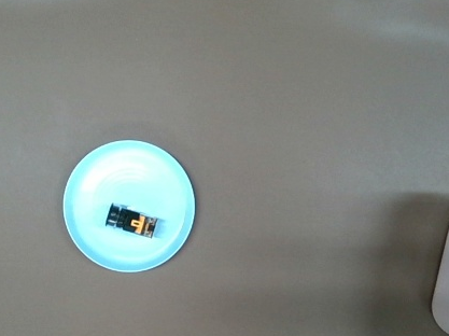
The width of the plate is seven inches.
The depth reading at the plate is twenty-three inches.
